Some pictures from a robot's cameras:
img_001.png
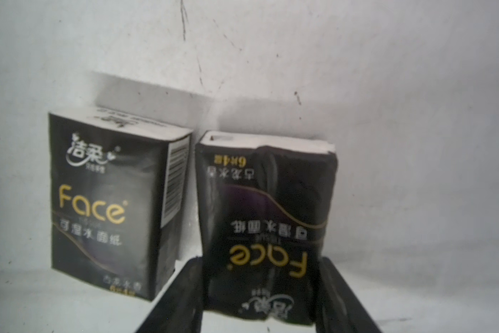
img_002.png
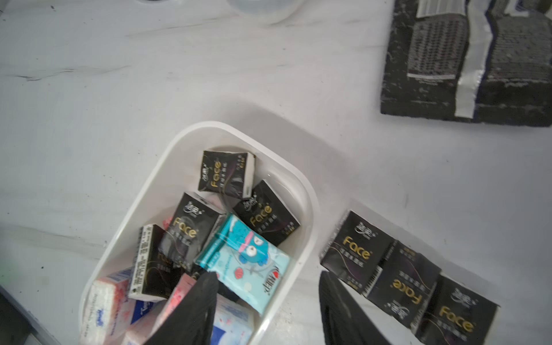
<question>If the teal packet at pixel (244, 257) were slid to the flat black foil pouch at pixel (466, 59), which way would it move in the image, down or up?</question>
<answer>up</answer>
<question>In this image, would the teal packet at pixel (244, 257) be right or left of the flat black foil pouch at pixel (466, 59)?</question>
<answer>left</answer>
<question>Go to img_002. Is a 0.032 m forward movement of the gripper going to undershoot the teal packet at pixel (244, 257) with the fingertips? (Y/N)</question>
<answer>Y</answer>
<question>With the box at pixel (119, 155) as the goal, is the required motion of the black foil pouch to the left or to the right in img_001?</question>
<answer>left</answer>
